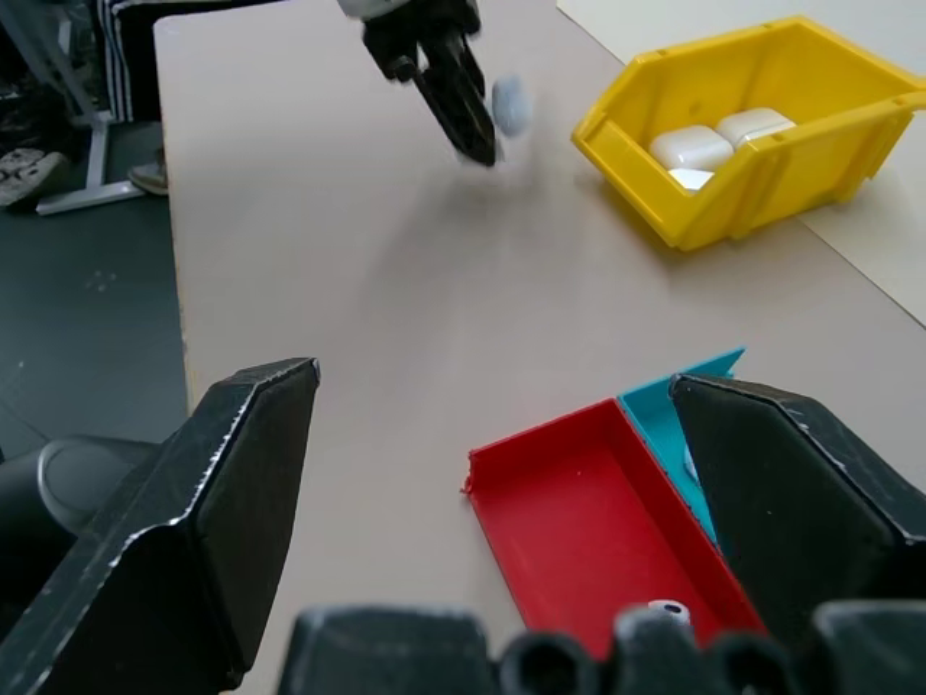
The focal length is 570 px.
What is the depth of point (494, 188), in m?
0.385
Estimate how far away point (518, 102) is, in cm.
35.7
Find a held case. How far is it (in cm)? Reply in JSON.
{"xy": [510, 106], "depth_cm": 35.3}
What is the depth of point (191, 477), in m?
0.061
